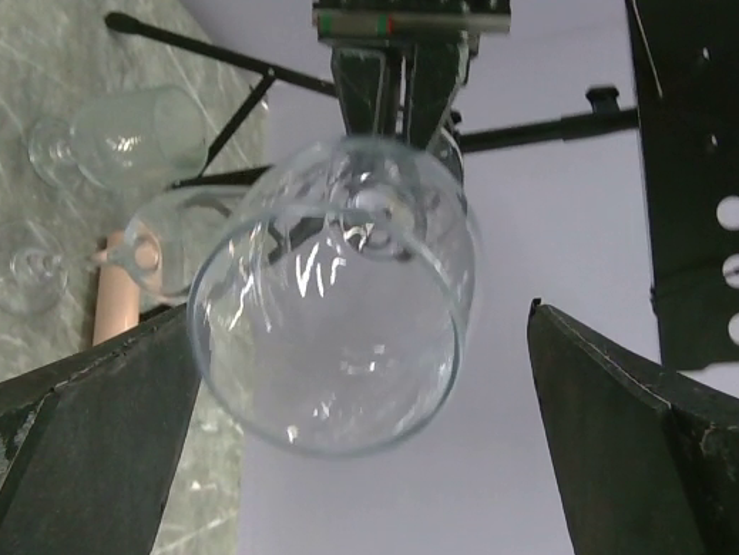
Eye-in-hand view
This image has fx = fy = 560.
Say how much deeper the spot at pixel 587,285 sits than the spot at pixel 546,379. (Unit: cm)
49.5cm

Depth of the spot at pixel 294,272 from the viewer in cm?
14.0cm

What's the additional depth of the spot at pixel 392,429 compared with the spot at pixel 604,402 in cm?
4.0cm

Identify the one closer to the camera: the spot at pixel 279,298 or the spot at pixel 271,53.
the spot at pixel 279,298

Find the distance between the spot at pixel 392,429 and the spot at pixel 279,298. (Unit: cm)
4.2cm

